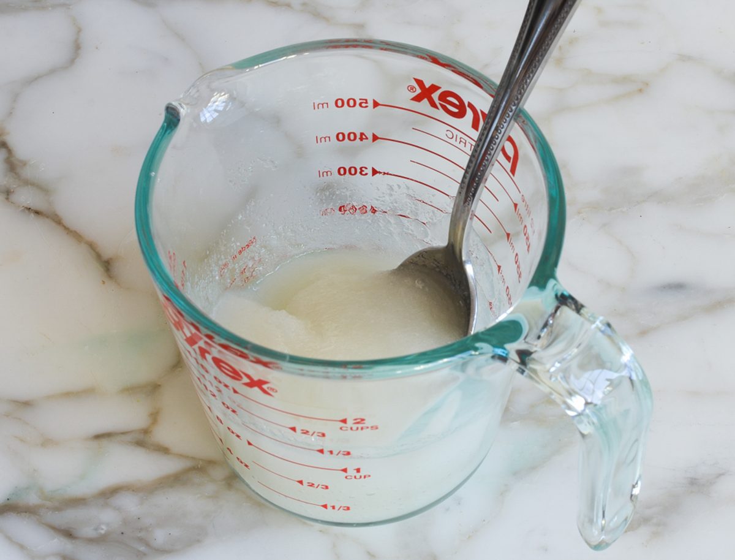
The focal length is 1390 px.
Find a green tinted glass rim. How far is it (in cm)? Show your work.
Pixel: (376, 365)
Edges: (135, 206), (561, 242)
Apparent span = sqrt((561 - 135)^2 + (242 - 206)^2) = 428 px
Real span: about 10.3 cm
Depth = focal length * real span / apparent span = 1390 * 10.3 / 428 = 33.5 cm
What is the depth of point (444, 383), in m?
0.329
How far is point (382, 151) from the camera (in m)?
0.424
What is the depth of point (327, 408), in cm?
33.2
